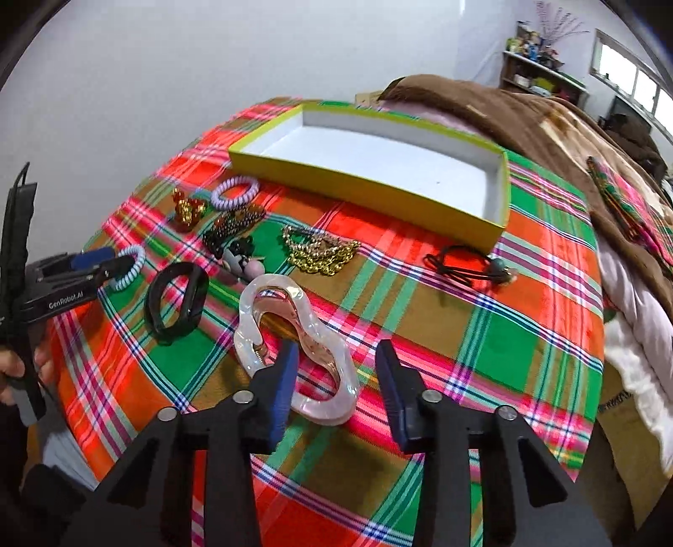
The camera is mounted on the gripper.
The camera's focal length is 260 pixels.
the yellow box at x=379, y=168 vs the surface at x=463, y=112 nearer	the yellow box at x=379, y=168
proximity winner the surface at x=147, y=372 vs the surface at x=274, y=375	the surface at x=274, y=375
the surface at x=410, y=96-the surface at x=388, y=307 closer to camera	the surface at x=388, y=307
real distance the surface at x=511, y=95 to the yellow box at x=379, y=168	60.1 centimetres
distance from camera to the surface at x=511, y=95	42.8 centimetres
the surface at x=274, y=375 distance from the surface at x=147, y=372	13.0 centimetres
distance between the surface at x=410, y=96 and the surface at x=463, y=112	11.6 centimetres
